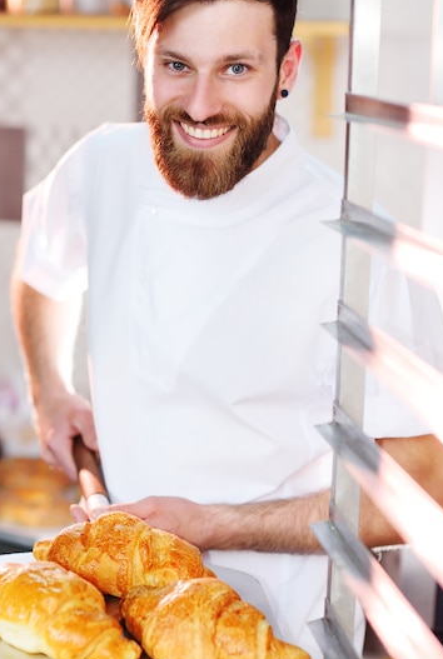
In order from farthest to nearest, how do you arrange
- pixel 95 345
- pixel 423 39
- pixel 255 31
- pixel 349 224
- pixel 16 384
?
pixel 16 384
pixel 423 39
pixel 95 345
pixel 255 31
pixel 349 224

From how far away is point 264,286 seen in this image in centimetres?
160

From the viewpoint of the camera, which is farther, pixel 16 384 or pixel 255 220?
pixel 16 384

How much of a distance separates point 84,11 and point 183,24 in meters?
1.84

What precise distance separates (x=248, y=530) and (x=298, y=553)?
9 cm

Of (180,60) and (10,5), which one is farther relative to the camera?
(10,5)

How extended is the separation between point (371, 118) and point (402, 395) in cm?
22

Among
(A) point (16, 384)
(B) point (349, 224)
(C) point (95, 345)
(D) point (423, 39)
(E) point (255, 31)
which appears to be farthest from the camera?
(A) point (16, 384)

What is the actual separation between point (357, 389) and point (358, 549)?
0.41 feet

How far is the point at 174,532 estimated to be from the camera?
1386 mm

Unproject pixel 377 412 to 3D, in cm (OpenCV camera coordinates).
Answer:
(19, 10, 137)

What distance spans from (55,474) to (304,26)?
140 centimetres

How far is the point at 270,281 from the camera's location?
1.60 meters

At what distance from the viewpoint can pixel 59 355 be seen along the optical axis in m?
2.07

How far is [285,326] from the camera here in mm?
1584

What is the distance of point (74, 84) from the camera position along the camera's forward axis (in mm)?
3486

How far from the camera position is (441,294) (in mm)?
1764

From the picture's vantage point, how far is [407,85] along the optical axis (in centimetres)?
280

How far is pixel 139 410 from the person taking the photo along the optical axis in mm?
1662

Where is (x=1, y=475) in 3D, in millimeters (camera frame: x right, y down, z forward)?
(-624, 416, 3247)

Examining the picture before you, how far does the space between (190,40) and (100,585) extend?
709mm

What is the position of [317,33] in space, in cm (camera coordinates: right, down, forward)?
(25, -76, 292)

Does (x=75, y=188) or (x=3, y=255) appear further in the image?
(x=3, y=255)
